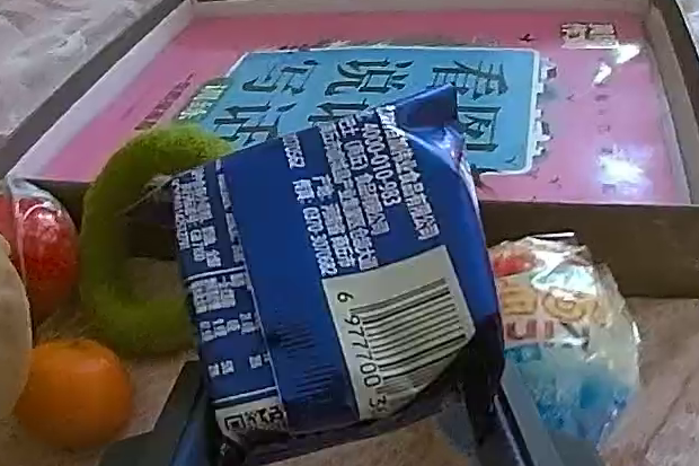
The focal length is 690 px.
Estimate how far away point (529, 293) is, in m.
0.155
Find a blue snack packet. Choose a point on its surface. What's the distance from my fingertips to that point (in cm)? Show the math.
Where the fingertips would meet: pixel (359, 391), depth ≈ 12.9 cm
Blue snack packet: pixel (332, 247), depth ≈ 11.3 cm
Ahead = object depth − fingertip depth = 11.3 − 12.9 = -1.6 cm
Right of the fingertips ≈ -0.5 cm
Down from the fingertips ≈ -2.9 cm
Total distance = √(ahead² + right² + down²) = √((-1.6)² + (-0.5)² + (-2.9)²) = 3.3 cm
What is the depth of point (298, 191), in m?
0.116
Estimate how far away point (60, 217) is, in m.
0.232
